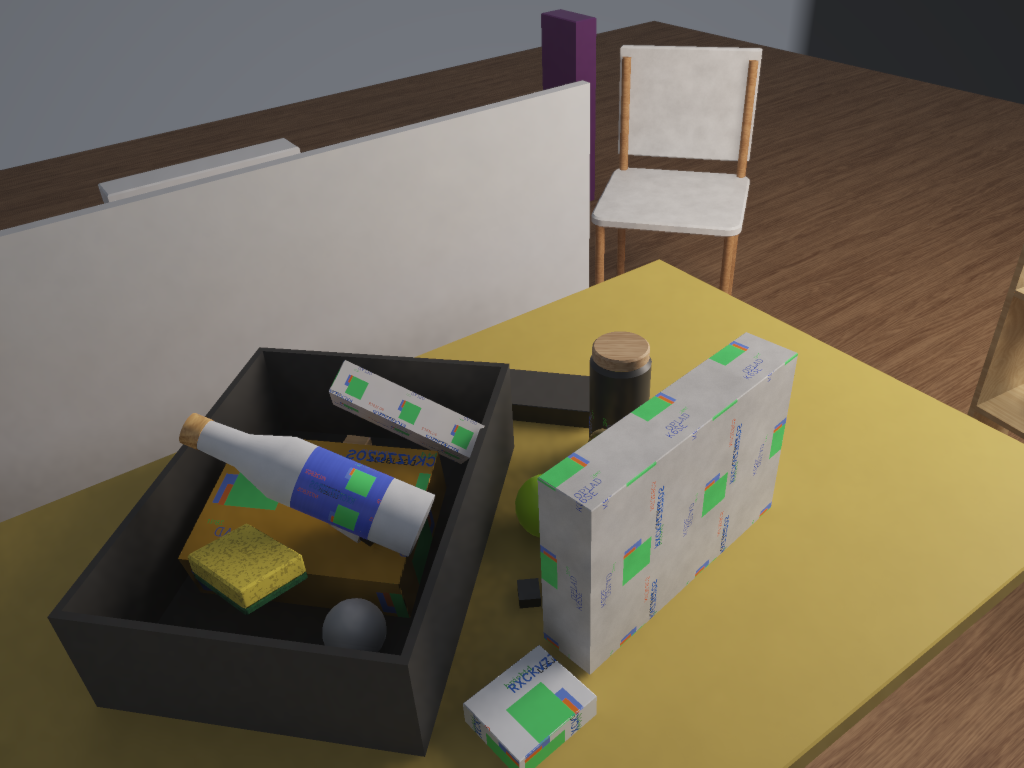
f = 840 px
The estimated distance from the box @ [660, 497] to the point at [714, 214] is 76.2 inches.
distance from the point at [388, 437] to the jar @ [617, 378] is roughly 12.0 inches
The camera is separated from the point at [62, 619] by 26.4 inches.
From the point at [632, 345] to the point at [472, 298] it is 23.4 inches.
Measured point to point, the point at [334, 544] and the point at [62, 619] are 9.0 inches apart.
